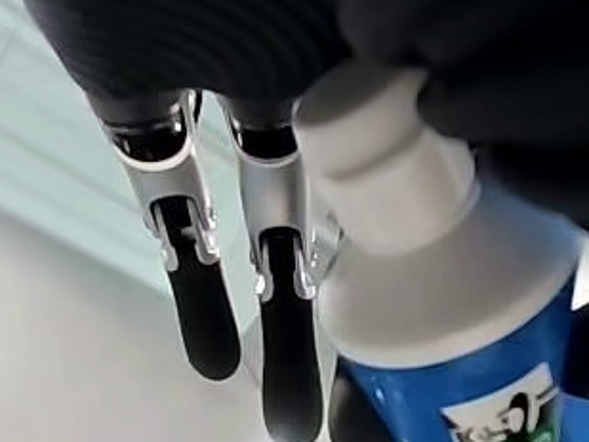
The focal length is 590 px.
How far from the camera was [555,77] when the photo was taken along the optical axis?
54 millimetres

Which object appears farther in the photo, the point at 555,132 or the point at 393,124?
the point at 393,124

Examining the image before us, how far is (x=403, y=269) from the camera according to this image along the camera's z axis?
11.0 centimetres

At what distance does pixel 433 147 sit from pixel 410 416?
0.164 ft

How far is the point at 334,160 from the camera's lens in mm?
90

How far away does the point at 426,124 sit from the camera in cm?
8.0

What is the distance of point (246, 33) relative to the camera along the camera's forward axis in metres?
0.083

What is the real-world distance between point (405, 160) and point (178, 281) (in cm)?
7.8

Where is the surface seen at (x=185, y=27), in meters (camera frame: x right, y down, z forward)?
(-0.014, -0.026, 0.089)

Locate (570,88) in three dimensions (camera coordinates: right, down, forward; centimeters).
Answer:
(2.4, -1.1, 5.3)

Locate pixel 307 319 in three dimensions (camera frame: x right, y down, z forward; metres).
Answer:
(0.004, 0.026, 0.157)

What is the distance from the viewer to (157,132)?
0.136 m

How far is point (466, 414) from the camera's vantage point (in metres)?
0.103

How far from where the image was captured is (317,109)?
0.085 m

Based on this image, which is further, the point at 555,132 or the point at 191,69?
the point at 191,69

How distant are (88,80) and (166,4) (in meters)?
0.028

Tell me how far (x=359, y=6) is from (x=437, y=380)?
6.2 centimetres

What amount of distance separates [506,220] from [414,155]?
0.87 inches

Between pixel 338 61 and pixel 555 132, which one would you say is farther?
pixel 338 61

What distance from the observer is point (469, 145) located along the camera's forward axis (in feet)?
0.267
